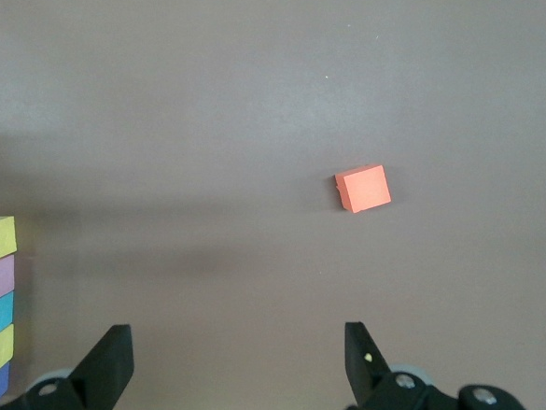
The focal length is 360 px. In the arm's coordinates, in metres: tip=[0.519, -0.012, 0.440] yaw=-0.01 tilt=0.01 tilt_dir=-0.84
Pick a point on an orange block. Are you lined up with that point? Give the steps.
Orange block: at (361, 186)
Going straight down, the gripper lands at: (252, 199)
Offset right in the picture ≈ 0.166 m
Offset up in the picture ≈ 0.026 m
Picture right, in the arm's axes = (cos(yaw), sin(yaw)) = (cos(-0.01), sin(-0.01)) = (1.000, -0.010)
Picture up, in the arm's axes = (-sin(yaw), cos(yaw)) = (0.010, 1.000)
Move = offset right × picture right + offset up × picture up = 0.166 × (1.000, -0.010) + 0.026 × (0.010, 1.000) = (0.166, 0.024) m
Target = tip + move = (0.519, -0.012) + (0.166, 0.024) = (0.685, 0.012) m
Distance to move = √(0.166² + 0.024²) = 0.168 m
Lined up (within 0.02 m)? 0.168 ≥ 0.02, so no
